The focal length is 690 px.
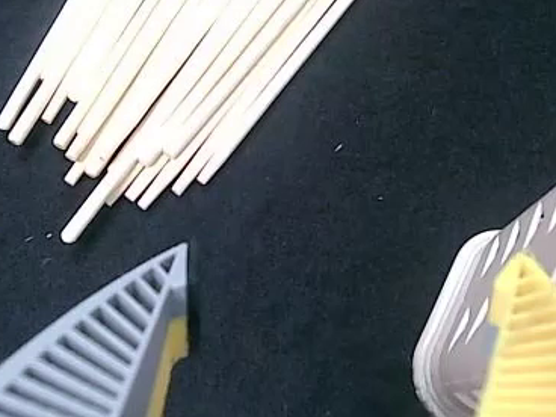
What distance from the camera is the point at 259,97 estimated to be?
10.61 inches

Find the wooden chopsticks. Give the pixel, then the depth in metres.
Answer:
(215,17), 0.276 metres

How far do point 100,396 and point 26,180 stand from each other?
0.19 metres

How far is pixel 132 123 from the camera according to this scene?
266mm

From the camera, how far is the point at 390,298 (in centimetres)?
25.8

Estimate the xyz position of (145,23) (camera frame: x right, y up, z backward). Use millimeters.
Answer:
(-54, 76, -275)

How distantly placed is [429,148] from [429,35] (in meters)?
0.05

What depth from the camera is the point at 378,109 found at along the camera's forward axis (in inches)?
10.75

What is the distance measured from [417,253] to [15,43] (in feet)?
0.60

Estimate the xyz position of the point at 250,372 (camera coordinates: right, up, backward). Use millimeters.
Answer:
(-10, -58, -250)

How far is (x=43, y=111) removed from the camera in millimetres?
271

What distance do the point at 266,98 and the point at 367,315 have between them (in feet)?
0.29

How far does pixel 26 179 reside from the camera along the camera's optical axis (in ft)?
0.86

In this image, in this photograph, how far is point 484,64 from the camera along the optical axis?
28.0 cm

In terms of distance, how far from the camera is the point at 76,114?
267 mm
